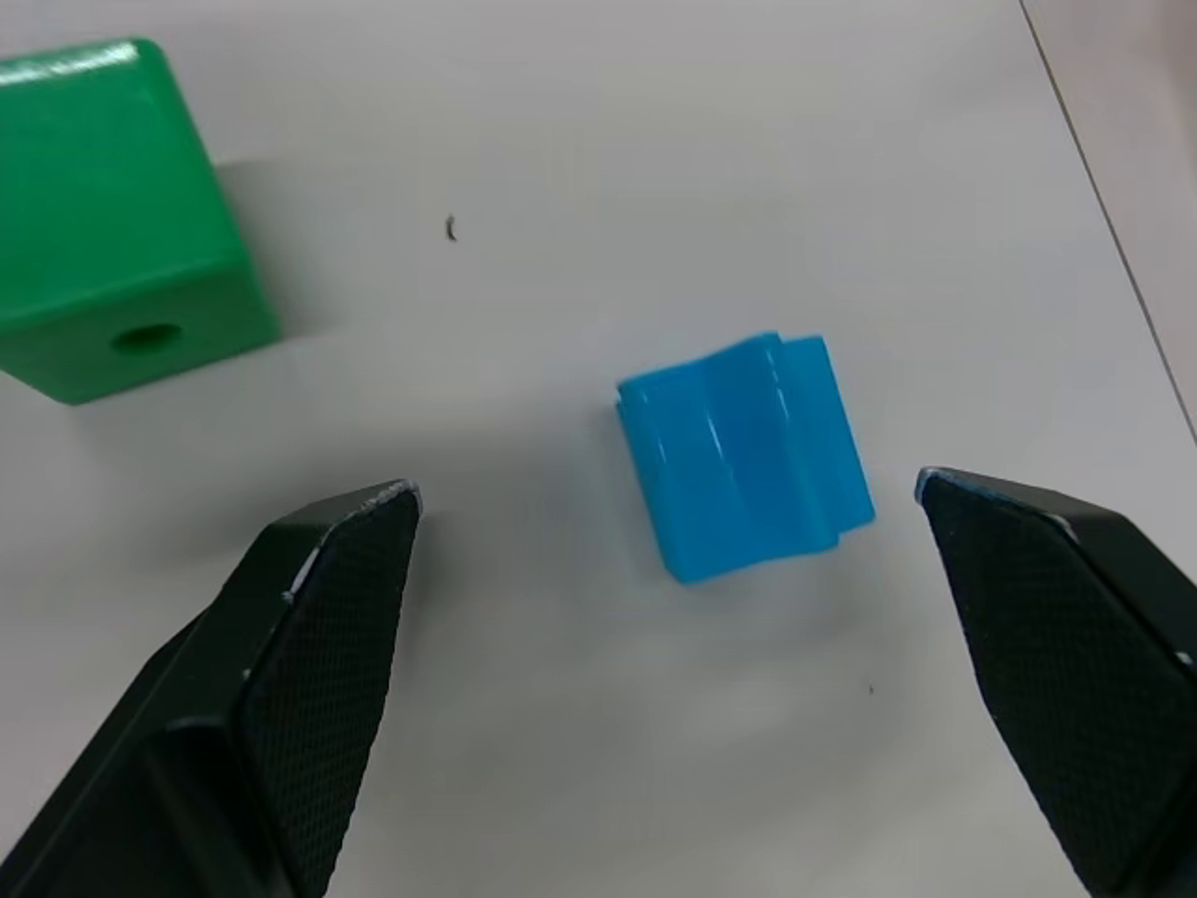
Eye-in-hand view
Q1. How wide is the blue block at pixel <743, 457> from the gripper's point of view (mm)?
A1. Approximately 32 mm

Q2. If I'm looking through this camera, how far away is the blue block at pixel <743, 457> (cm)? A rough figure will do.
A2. Approximately 10 cm

